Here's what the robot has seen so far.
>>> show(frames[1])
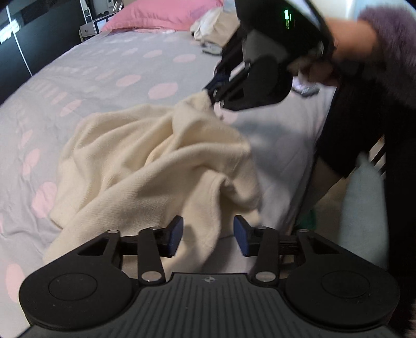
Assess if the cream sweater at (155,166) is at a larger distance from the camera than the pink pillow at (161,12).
no
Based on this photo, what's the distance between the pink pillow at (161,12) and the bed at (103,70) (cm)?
around 56 centimetres
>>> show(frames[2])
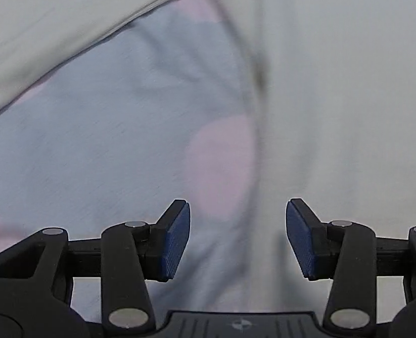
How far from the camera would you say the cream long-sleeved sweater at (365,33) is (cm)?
around 27 centimetres
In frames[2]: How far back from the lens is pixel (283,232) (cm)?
around 22 centimetres
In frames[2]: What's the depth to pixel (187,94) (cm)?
around 26 centimetres
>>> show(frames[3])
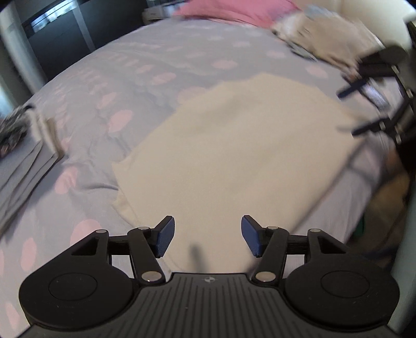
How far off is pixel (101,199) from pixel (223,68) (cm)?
around 44 centimetres
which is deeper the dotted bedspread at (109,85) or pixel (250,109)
the dotted bedspread at (109,85)
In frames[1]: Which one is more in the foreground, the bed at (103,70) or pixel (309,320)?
pixel (309,320)
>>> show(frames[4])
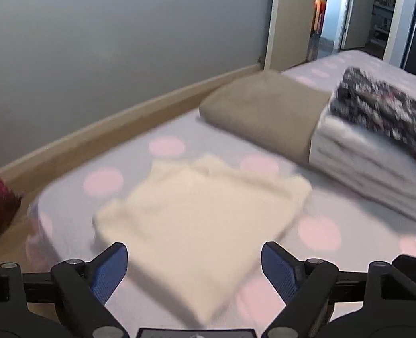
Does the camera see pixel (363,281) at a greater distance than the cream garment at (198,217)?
no
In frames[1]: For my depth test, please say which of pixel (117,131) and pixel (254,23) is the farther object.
pixel (117,131)
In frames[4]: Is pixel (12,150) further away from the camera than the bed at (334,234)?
yes
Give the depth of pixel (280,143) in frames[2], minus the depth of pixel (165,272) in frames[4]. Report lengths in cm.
-9 centimetres
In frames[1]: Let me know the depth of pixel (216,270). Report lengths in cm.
around 19 centimetres
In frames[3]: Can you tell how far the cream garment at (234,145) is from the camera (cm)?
around 30 centimetres
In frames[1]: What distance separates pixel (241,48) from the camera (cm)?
around 18 centimetres
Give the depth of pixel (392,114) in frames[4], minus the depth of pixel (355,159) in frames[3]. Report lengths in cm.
14 centimetres
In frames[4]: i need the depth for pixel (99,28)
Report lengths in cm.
around 116 centimetres
